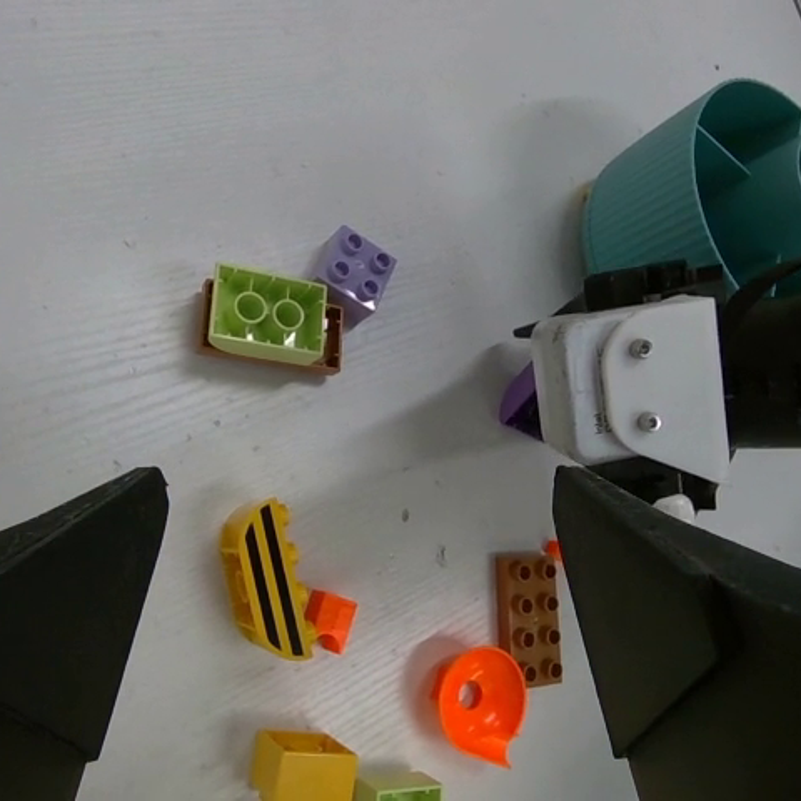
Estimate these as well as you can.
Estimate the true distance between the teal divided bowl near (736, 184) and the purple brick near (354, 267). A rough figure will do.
Around 21 cm

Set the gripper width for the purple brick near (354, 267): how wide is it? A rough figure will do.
Around 3 cm

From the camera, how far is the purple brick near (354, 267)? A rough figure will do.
Around 30 cm

